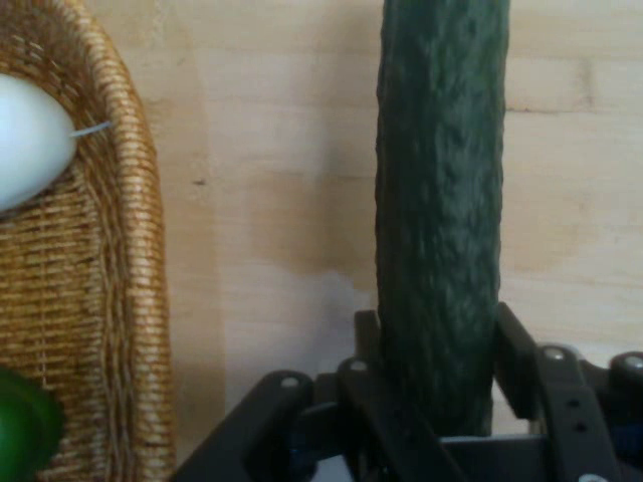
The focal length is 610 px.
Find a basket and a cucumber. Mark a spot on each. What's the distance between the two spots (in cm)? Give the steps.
Basket: pixel (83, 298), depth ≈ 25.0 cm
Cucumber: pixel (440, 82), depth ≈ 14.4 cm
Offset across the image ≈ 14.0 cm
Depth offset = 25.0 − 14.4 = 10.6 cm
Total distance = √(offset across the image² + depth offset²) = √(14.0² + 10.6²) = 17.6 cm
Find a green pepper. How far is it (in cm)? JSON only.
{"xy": [32, 419], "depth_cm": 21.6}
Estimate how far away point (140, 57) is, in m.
0.27
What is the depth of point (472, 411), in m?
0.15
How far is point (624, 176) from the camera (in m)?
0.25
